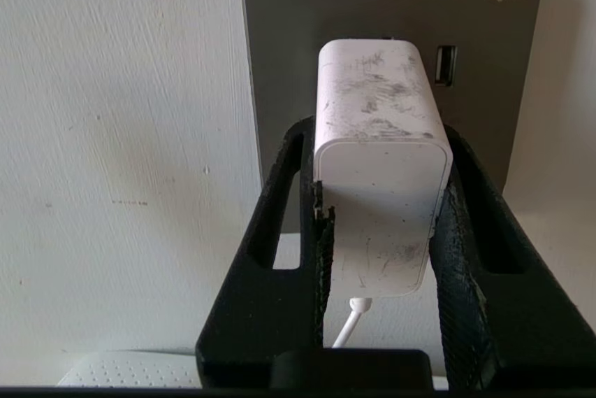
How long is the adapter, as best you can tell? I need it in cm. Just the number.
7.4
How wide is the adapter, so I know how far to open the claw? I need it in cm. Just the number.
3.0
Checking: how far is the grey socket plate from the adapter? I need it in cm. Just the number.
6.1
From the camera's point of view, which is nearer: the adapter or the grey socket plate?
adapter
